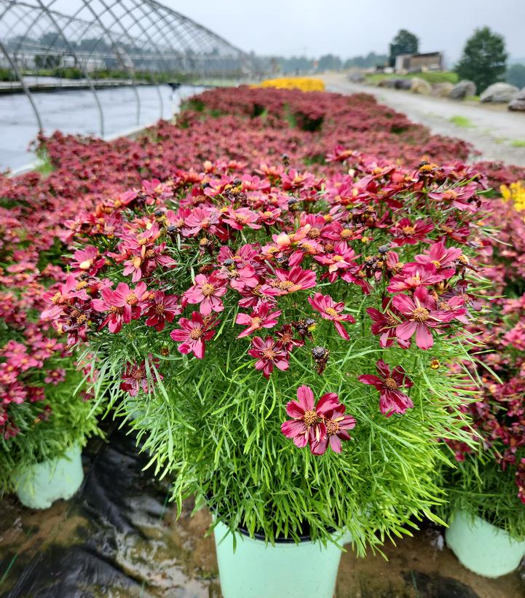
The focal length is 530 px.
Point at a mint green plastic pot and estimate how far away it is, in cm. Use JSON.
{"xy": [49, 480], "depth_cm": 146.7}
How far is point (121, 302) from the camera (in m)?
1.28
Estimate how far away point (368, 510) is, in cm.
134.4
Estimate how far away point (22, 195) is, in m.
1.65
